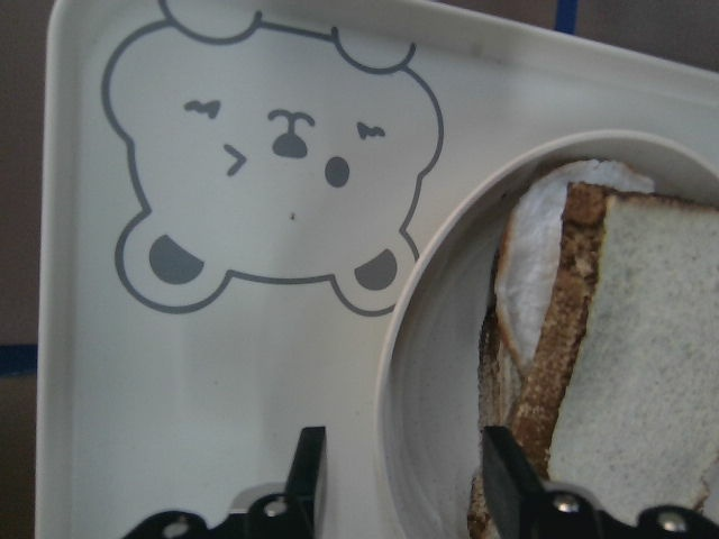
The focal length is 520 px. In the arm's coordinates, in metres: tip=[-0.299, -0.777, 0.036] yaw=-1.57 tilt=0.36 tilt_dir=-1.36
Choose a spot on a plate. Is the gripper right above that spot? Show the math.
Plate: pixel (428, 393)
Spot straight below the gripper: (361, 421)
Error right in the image ≈ 0.028 m
Error up in the image ≈ 0.007 m
Image right, in the arm's axes = (cos(yaw), sin(yaw)) = (cos(-1.57), sin(-1.57)) = (0.001, -1.000)
Image up, in the arm's axes = (-sin(yaw), cos(yaw)) = (1.000, 0.001)
Move = error right × image right + error up × image up = 0.028 × (0.001, -1.000) + 0.007 × (1.000, 0.001) = (0.007, -0.028) m
Target = tip + move = (-0.299, -0.777) + (0.007, -0.028) = (-0.292, -0.805) m
Length of the move = √(0.007² + (-0.028)²) = 0.029 m
Lined up (within 0.02 m)? 0.029 ≥ 0.02, so no
